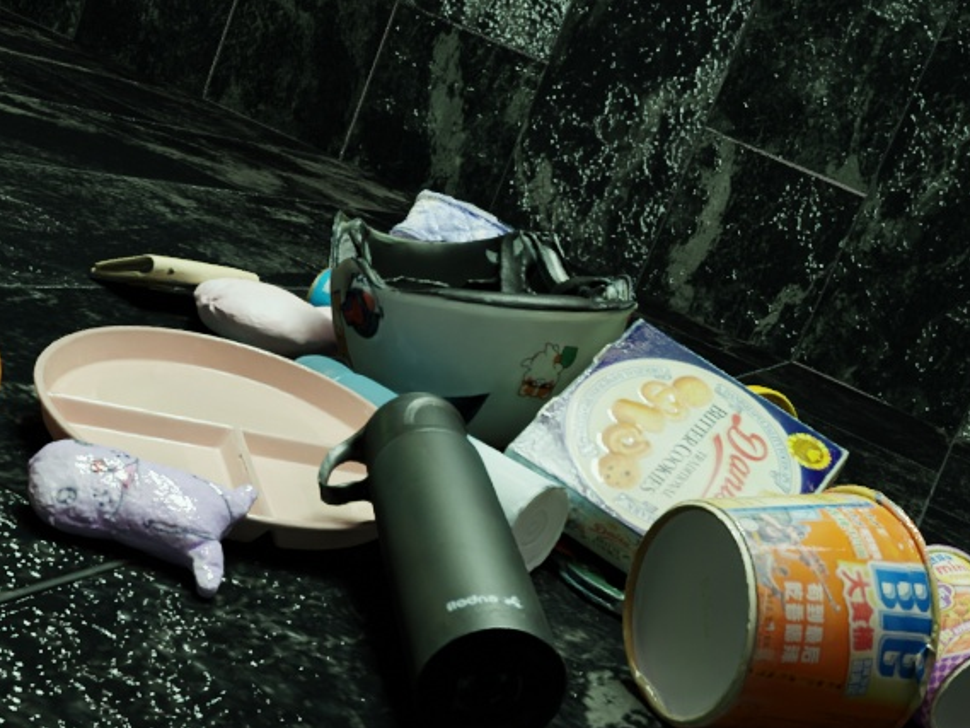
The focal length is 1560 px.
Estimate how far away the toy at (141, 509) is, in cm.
75.9
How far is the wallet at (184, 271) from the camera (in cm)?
129.8
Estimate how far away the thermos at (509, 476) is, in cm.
101.1
